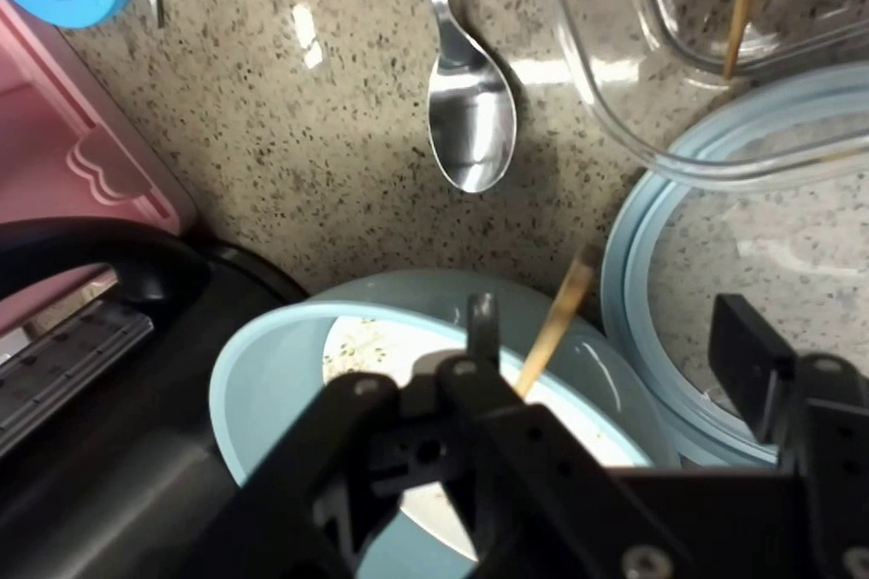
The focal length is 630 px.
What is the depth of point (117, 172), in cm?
33.1
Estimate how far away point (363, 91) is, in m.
0.274
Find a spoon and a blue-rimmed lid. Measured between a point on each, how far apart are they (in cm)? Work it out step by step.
Spoon: pixel (473, 121), depth ≈ 24.1 cm
Blue-rimmed lid: pixel (629, 262), depth ≈ 25.9 cm
Difference in the image plane ≈ 8.3 cm
Depth difference = 25.9 - 24.1 = 1.8 cm
Total distance = sqrt(difference in the image plane^2 + depth difference^2) = sqrt(8.3^2 + 1.8^2) = 8.5 cm
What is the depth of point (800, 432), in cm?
10.3
